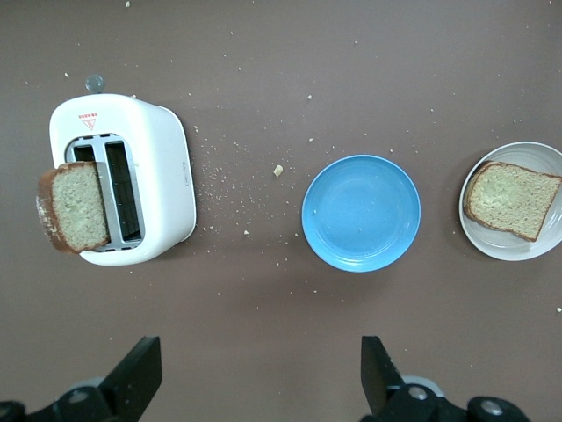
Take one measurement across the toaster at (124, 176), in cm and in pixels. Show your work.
Real size ≈ 21.6 cm
Edge pixels: (109, 93), (140, 262)
Size in the image = √((140 - 109)² + (262 - 93)²) = 172 px
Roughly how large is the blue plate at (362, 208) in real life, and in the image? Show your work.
Real size ≈ 19.4 cm
Edge pixels: (302, 213), (420, 213)
Size in the image = 420 - 302 = 118 px
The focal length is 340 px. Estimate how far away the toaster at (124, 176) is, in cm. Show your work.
Depth = focal length · real size / size in the image = 340 · 21.6 / 172 = 42.7 cm
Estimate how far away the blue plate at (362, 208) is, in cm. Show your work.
Depth = focal length · real size / size in the image = 340 · 19.4 / 118 = 55.9 cm
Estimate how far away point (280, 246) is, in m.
0.601
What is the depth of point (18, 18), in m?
0.550
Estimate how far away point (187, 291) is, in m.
0.619
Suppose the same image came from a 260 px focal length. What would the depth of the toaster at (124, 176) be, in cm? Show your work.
Depth = focal length · real size / size in the image = 260 · 21.6 / 172 = 32.7 cm
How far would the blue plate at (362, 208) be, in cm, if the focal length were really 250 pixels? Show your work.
Depth = focal length · real size / size in the image = 250 · 19.4 / 118 = 41.1 cm
